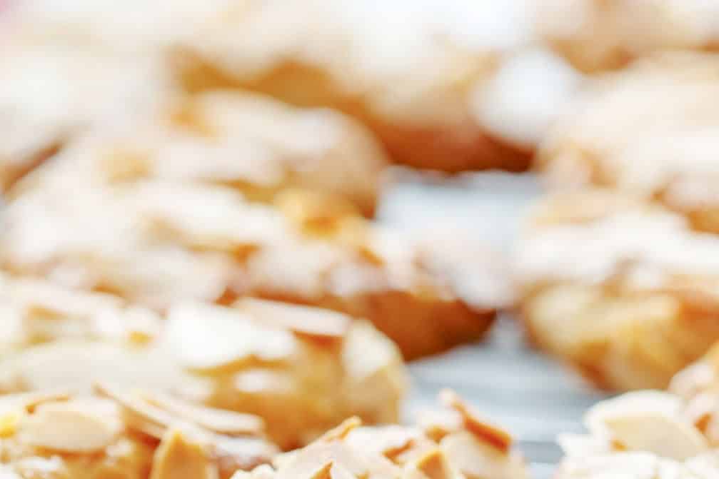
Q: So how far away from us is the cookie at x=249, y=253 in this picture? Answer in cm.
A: Approx. 28 cm
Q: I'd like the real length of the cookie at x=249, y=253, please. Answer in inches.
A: Approx. 3 in
